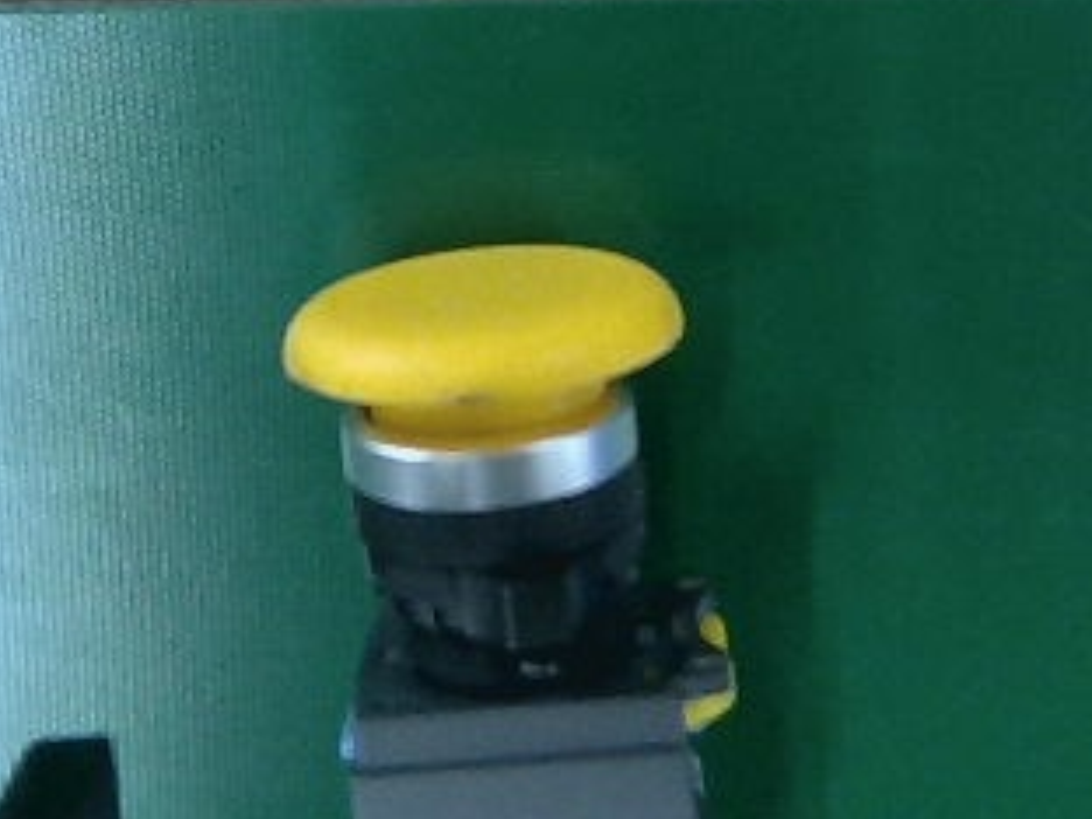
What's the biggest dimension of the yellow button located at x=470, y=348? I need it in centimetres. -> ~4.0 cm
